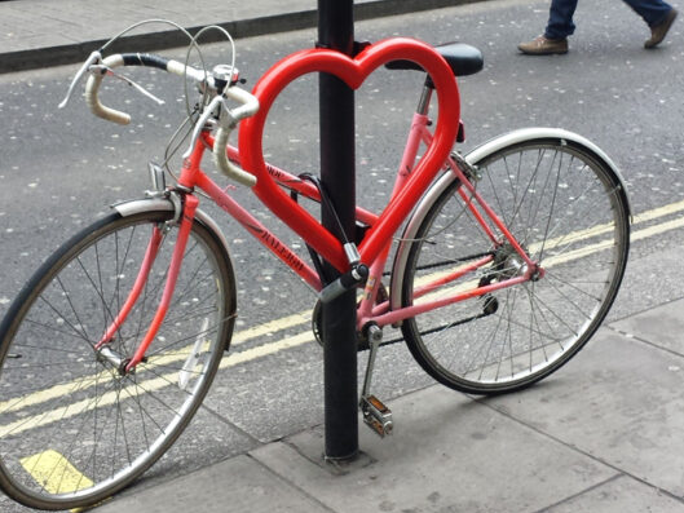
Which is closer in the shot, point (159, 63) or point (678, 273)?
point (159, 63)

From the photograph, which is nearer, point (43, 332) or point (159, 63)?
point (159, 63)

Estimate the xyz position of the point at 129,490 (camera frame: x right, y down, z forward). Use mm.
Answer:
(-638, 705, 3680)

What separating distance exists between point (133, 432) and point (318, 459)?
2.13 feet

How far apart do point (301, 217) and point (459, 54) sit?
0.77 metres

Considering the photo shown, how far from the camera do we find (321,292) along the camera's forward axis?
3.62 meters

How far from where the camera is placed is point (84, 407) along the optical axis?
4186 mm

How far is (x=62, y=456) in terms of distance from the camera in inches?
153

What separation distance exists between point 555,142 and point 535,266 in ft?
1.43

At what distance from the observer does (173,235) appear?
351 centimetres

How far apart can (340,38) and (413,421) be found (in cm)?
135

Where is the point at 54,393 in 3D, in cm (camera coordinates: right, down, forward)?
(-103, 49, 439)

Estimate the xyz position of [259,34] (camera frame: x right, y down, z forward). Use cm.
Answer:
(-72, -194, 1069)

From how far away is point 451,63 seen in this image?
378 centimetres

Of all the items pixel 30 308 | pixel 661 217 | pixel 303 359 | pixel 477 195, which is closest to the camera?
pixel 30 308

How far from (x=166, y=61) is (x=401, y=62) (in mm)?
739

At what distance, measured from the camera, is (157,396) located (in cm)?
417

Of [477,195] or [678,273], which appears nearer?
[477,195]

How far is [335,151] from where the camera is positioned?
3.47 metres

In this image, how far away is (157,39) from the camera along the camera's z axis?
10.1m

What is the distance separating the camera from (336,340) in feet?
12.0

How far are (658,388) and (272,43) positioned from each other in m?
6.68

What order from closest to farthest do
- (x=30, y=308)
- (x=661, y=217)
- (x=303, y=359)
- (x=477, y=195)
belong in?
1. (x=30, y=308)
2. (x=477, y=195)
3. (x=303, y=359)
4. (x=661, y=217)
